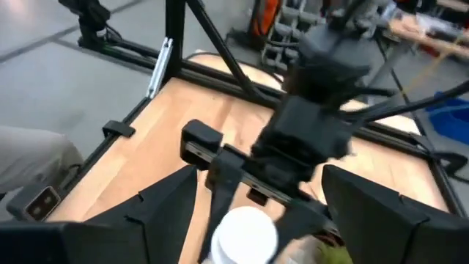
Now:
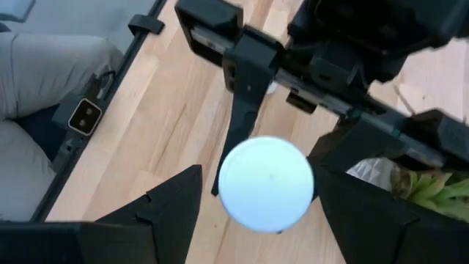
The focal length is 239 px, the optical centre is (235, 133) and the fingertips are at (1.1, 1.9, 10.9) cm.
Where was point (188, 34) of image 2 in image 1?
[183, 146]
